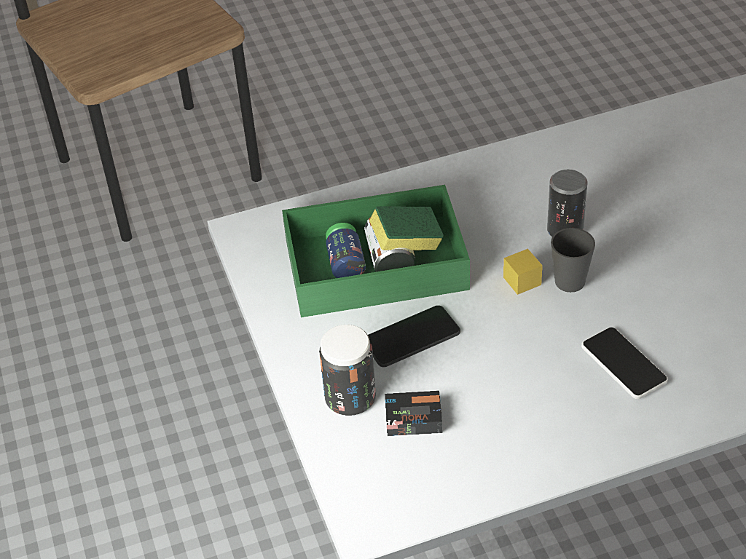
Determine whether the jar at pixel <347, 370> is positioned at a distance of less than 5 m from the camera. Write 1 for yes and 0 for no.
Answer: 1
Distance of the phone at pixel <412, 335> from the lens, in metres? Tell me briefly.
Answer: The z-distance from the camera to the phone at pixel <412, 335> is 2.25 m.
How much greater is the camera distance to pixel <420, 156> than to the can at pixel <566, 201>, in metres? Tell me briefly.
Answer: Measured from the camera, pixel <420, 156> sits behind the can at pixel <566, 201> by 1.19 m.
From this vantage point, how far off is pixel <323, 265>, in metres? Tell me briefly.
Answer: From where the picture was taken, pixel <323, 265> is about 2.39 m away.
